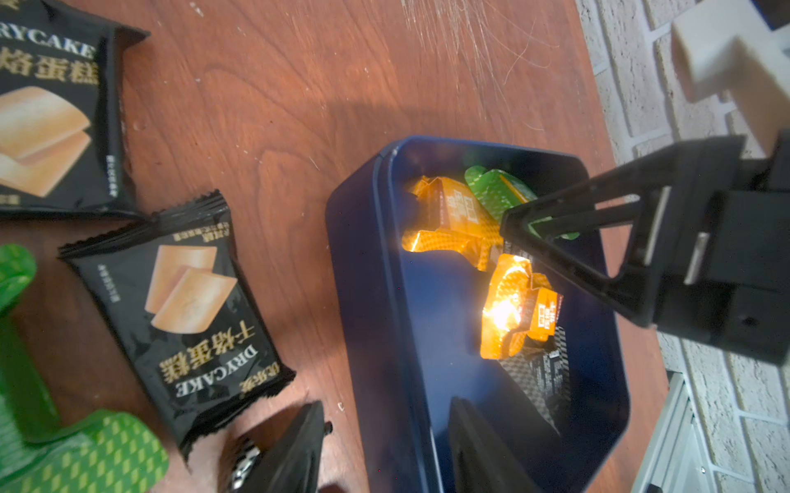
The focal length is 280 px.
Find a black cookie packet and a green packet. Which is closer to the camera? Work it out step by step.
Black cookie packet: pixel (160, 272), depth ≈ 10.1 cm
Green packet: pixel (500, 190), depth ≈ 18.3 cm
Comparison: 10.1 < 18.3
Closer to the camera: black cookie packet
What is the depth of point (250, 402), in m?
0.108
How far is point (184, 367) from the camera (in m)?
0.099
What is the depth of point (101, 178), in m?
0.097
